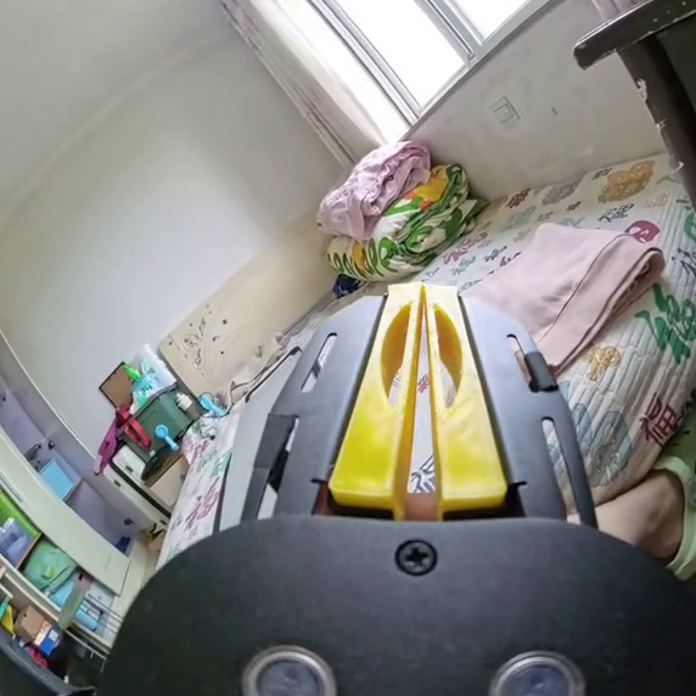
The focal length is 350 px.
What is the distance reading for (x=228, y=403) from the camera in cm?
222.0

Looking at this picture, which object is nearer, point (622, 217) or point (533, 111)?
point (622, 217)

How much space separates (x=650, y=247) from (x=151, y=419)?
2808mm

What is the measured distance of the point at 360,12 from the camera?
1360 millimetres

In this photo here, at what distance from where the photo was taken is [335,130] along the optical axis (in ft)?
6.311

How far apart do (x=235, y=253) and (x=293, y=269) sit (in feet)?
1.512

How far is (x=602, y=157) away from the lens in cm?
81.4

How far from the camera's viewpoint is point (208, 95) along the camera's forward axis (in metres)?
2.178

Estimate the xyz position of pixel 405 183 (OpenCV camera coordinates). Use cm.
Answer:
(26.3, -80.4, 156.3)

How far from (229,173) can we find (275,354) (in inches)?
54.53

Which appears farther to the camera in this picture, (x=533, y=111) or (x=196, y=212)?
(x=196, y=212)

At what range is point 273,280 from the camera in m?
2.566

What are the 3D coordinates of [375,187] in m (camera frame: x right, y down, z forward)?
(0.108, -0.738, 1.505)

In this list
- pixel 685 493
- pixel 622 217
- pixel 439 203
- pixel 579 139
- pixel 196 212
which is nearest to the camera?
pixel 685 493

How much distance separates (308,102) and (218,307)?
62.01 inches

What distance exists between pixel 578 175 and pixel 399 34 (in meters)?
1.223

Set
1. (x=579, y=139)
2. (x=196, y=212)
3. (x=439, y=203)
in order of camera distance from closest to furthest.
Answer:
(x=579, y=139) < (x=439, y=203) < (x=196, y=212)

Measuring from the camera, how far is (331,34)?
58.81 inches

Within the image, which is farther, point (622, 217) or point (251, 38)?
point (251, 38)

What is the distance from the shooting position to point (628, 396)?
1.256 feet

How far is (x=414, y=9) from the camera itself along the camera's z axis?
1.106 meters

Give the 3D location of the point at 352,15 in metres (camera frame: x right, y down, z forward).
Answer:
(-0.088, -1.859, 1.415)

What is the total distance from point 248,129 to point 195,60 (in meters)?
0.831
